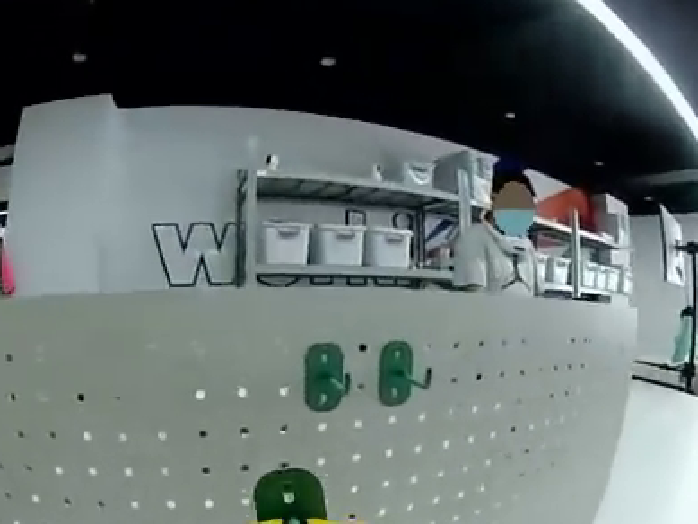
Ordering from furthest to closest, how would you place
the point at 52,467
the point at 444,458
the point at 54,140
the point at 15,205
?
the point at 54,140 → the point at 15,205 → the point at 444,458 → the point at 52,467

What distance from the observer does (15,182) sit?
1.912 meters

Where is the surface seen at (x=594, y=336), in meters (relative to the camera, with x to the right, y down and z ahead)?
(0.267, 0.062, 0.341)

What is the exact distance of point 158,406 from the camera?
7.61 inches

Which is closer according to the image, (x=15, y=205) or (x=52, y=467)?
(x=52, y=467)

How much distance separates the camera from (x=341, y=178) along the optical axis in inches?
94.08

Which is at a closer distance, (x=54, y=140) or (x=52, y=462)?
(x=52, y=462)

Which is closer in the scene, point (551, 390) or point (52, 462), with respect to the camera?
point (52, 462)

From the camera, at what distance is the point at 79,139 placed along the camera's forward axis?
216.1 centimetres

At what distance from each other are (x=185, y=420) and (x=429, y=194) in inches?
103.60

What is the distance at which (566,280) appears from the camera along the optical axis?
3189 mm

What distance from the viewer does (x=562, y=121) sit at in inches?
112.85

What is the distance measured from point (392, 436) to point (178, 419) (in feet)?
0.481

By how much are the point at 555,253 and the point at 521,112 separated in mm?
1511

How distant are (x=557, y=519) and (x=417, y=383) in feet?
0.996

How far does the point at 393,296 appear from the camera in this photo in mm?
252

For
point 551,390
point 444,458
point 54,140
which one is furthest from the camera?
point 54,140

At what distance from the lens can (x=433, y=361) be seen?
261mm

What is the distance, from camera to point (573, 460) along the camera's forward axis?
0.330 m

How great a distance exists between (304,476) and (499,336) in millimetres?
219

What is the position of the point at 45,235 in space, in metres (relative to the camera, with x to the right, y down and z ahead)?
(-2.032, -0.299, 2.006)

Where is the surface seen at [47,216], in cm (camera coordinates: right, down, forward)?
(-202.8, -44.1, 202.1)

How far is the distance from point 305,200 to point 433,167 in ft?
3.350
